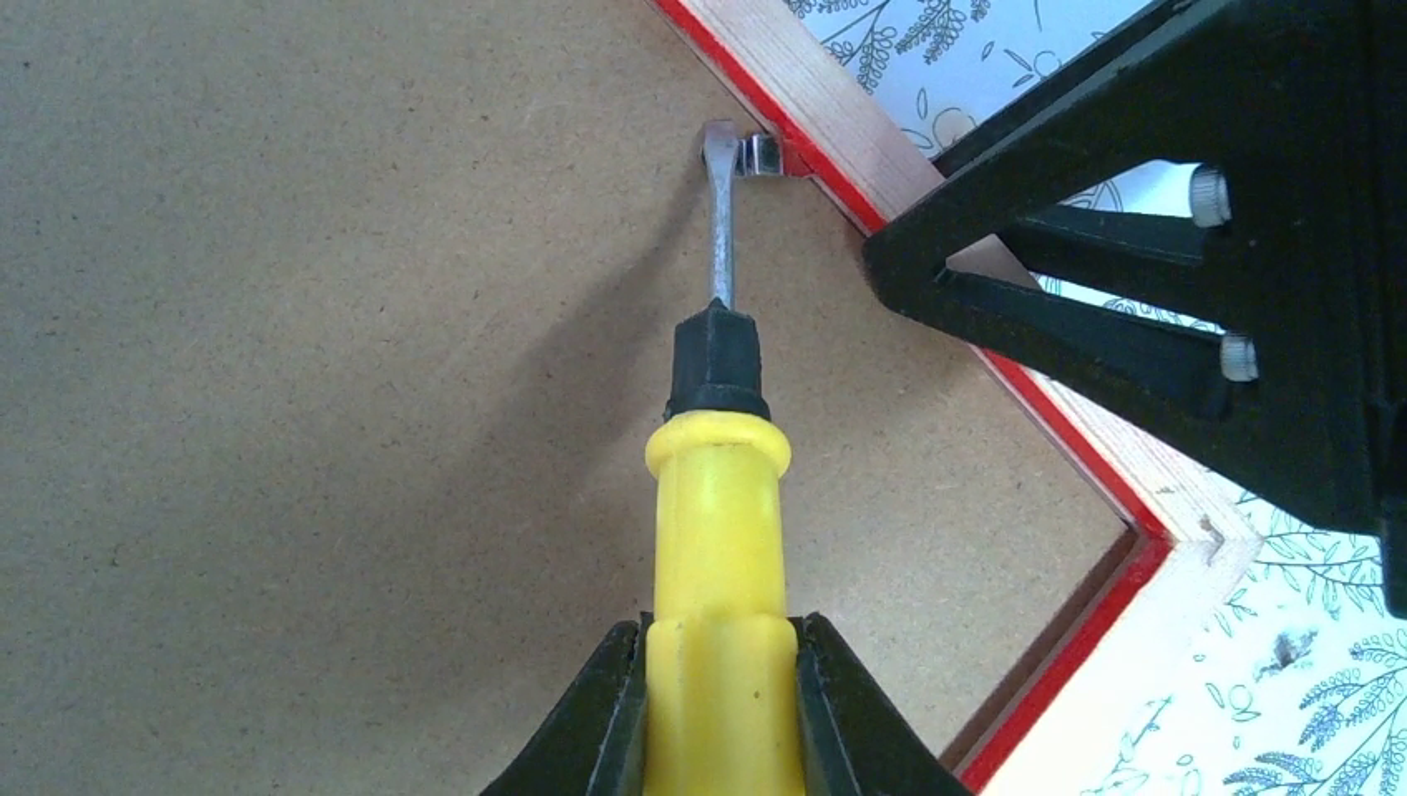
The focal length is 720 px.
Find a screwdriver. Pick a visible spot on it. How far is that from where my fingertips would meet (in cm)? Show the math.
Where the fingertips would meet: at (720, 655), depth ≈ 9.5 cm
Screwdriver: at (720, 637), depth ≈ 7.9 cm
Forward = object depth − fingertip depth = 7.9 − 9.5 = -1.6 cm
Right of the fingertips ≈ 0.0 cm
Down from the fingertips ≈ -0.8 cm
Distance = √(forward² + right² + down²) = √((-1.6)² + 0.0² + (-0.8)²) = 1.8 cm
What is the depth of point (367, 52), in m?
0.124
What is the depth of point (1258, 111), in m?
0.067
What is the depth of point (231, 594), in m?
0.115
